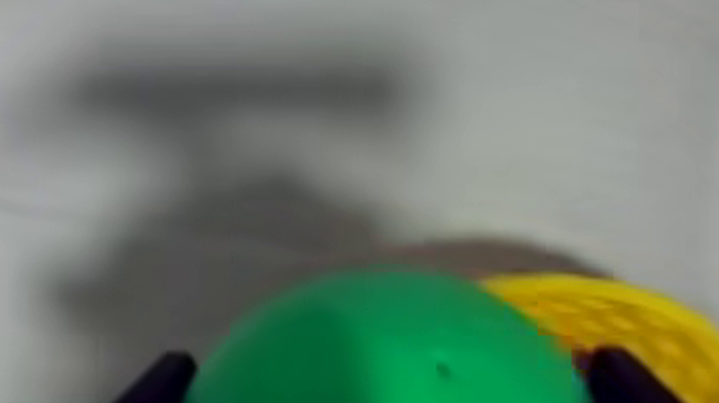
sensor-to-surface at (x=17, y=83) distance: 359 mm
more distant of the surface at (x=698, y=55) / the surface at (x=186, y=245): The surface at (x=698, y=55)
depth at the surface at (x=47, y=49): 363 mm
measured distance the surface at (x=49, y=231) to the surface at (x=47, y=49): 85 mm
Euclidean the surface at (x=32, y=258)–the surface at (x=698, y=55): 363 mm
